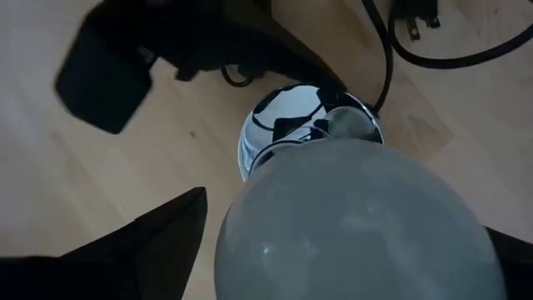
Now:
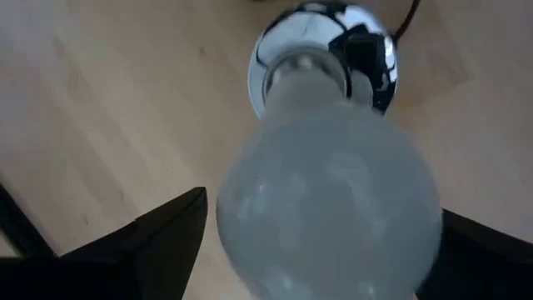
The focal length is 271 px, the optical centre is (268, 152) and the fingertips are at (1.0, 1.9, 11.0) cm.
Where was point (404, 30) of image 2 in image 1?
[382, 103]
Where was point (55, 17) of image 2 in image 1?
[54, 113]
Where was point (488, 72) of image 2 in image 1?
[473, 132]
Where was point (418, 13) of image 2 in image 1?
[392, 88]
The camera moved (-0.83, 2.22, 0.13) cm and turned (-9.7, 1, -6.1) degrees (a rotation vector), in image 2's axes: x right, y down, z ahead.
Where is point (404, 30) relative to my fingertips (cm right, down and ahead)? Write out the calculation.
Same point in image 1: (382, 103)
Lens distortion: small
Corrected for the turn = (382, 103) rotated by (9.7, -1, 6.1) degrees = (388, 67)
Shift in y = 67 − 30 = 37 px
Pixels from centre = 67 − 152 = -85 px
Depth = (focal length × move down − pixels from centre × move ahead) / shift = (271 × 2.22 − (-85) × 0.13) / 37 = (601.62 − (-11.05)) / 37 = 612.67 / 37 = 16.6 cm
Right of the camera = (x − centre x) × depth / focal length = (404 − 268) × 16.6 / 271 = 8.3 cm
Down from the camera = (y − centre y) × depth / focal length = (30 − 152) × 16.6 / 271 = -7.5 cm
Offset = (right, down, depth) − fingertips = (8.3, -7.5, 16.6) − (1.0, 1.9, 11.0) = (7.3, -9.4, 5.6) cm
If I closed now, would that point be between the fingertips? no
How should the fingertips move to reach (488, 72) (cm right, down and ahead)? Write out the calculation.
Same point in image 1: (473, 132)
Lens distortion: small
Corrected for the turn = (473, 132) rotated by (9.7, -1, 6.1) degrees = (473, 108)
Shift in y = 108 − 72 = 36 px
Pixels from centre = 108 − 152 = -44 px
Depth = (focal length × move down − pixels from centre × move ahead) / shift = (271 × 2.22 − (-44) × 0.13) / 36 = (601.62 − (-5.72)) / 36 = 607.34 / 36 = 16.9 cm
Right of the camera ≈ 13.9 cm
Down from the camera ≈ -5.1 cm
Offset = (right, down, depth) − fingertips = (13.9, -5.1, 16.9) − (1.0, 1.9, 11.0) = (12.9, -7.0, 5.9) cm
If I closed now, would that point be between the fingertips? no
